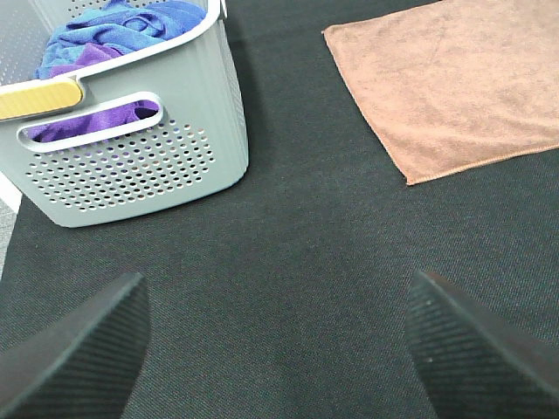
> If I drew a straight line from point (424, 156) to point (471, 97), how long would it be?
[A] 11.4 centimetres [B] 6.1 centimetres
A
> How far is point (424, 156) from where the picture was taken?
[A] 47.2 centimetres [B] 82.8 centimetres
A
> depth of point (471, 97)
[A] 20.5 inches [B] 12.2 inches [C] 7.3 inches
A
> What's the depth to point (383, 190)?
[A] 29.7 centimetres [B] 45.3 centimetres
B
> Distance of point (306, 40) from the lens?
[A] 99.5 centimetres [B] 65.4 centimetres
B
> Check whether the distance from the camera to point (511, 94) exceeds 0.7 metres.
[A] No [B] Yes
A
